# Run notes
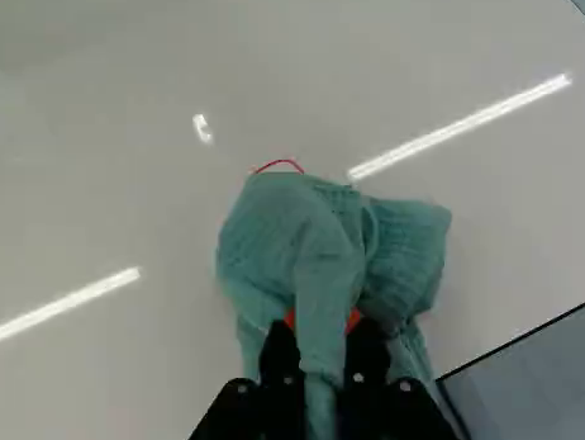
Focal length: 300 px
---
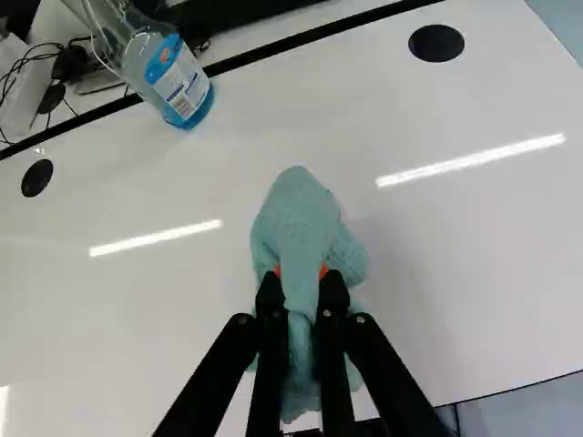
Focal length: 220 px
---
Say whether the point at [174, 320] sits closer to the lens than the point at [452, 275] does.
no
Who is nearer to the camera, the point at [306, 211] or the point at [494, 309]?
That's the point at [306, 211].
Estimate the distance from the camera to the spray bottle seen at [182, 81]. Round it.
It's roughly 14 inches from the lens.
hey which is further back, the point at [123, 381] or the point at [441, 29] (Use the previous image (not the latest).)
the point at [441, 29]
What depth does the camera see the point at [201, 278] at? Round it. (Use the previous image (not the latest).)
Maybe 9 inches.
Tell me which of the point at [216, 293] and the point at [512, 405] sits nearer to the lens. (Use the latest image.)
The nearer one is the point at [216, 293].
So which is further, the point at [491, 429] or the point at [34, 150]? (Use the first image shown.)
The point at [491, 429] is more distant.
